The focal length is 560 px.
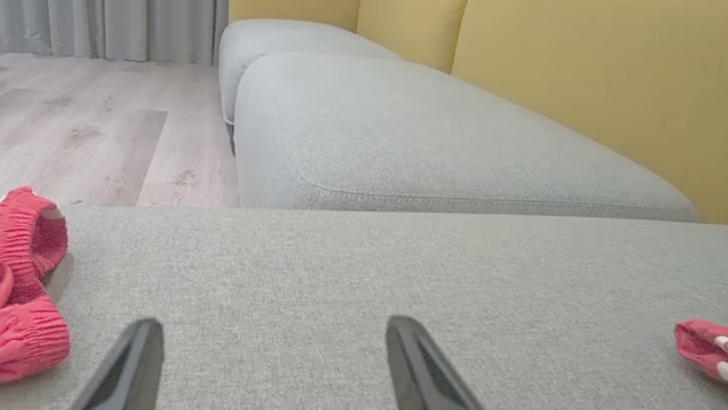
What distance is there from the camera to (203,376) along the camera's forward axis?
0.784 ft

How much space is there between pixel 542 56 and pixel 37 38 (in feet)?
10.426

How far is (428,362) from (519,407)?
18.3cm

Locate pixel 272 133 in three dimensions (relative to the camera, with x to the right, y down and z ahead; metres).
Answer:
(-0.144, -0.110, 0.888)

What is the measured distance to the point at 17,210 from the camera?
0.273 m

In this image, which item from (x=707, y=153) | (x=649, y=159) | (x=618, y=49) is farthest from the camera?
(x=618, y=49)

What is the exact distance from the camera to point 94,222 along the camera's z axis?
1.271 ft

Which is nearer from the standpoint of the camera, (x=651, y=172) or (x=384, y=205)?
(x=384, y=205)

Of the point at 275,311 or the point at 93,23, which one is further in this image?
the point at 93,23

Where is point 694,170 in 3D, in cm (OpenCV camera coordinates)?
(46.3, -4.4, 88.6)

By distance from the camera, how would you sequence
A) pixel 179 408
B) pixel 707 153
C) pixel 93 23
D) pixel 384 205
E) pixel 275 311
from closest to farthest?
1. pixel 179 408
2. pixel 275 311
3. pixel 384 205
4. pixel 707 153
5. pixel 93 23

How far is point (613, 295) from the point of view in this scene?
0.371 m

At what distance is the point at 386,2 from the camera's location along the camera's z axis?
94.70 inches

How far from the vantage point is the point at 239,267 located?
34.0cm

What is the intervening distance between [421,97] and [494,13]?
1.924 ft

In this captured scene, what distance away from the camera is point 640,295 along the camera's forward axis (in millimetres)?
377

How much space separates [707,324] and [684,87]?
724 millimetres

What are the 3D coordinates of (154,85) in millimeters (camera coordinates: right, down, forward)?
(-1059, -608, 2818)

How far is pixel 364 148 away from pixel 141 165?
44.37 inches

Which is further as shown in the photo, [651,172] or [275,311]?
[651,172]

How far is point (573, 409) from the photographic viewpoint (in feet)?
0.853

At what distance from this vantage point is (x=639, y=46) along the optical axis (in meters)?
1.034

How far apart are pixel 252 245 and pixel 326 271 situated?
0.203 feet
